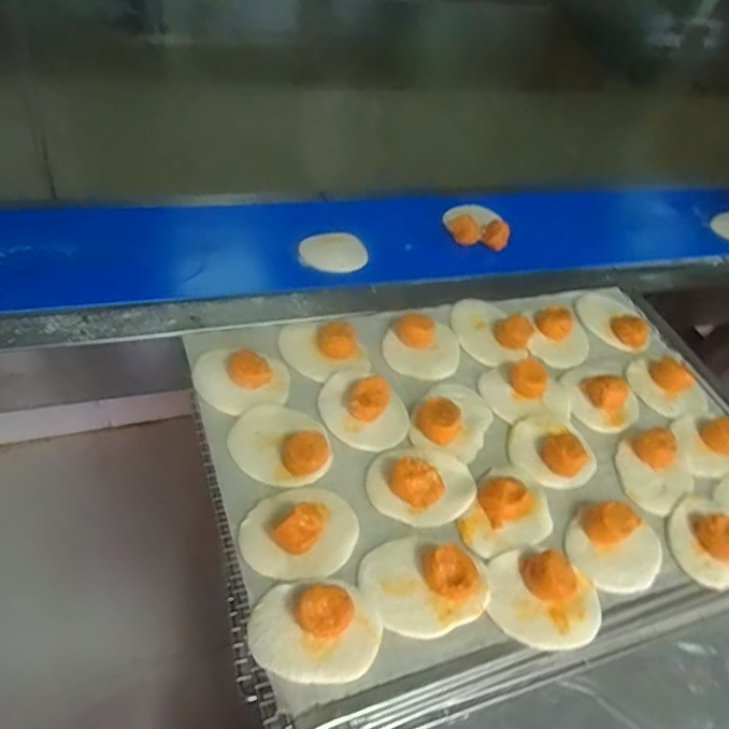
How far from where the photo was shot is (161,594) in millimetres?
1264

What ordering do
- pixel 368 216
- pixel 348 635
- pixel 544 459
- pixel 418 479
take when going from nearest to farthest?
pixel 348 635, pixel 418 479, pixel 544 459, pixel 368 216

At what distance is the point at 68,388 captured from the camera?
739 millimetres

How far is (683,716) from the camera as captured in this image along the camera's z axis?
1.925ft

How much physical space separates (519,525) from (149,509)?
1.050 meters

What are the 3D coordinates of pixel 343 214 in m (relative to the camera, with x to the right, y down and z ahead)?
(-0.033, -0.233, 0.972)

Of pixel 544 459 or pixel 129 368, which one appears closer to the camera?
pixel 544 459

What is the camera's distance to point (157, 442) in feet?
5.017

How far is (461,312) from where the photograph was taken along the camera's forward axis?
0.781 meters

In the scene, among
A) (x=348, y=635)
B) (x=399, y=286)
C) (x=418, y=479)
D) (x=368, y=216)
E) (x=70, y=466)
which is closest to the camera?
(x=348, y=635)

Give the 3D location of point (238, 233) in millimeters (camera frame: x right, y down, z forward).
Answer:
(-194, -201, 955)

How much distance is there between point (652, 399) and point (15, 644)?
1239 millimetres

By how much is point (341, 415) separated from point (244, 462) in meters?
0.113

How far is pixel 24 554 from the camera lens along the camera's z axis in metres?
1.307

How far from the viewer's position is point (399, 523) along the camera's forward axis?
0.563 metres

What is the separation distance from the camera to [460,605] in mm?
514

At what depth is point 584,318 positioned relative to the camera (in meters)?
0.815

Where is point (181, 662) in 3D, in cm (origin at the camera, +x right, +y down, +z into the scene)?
(-35.9, 58.4, 118.6)

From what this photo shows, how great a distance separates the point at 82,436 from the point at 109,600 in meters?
0.472

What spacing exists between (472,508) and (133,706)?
3.097 ft

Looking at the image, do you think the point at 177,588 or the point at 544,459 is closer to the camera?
the point at 544,459

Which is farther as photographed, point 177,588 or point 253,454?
point 177,588

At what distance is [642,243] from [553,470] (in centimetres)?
64.6
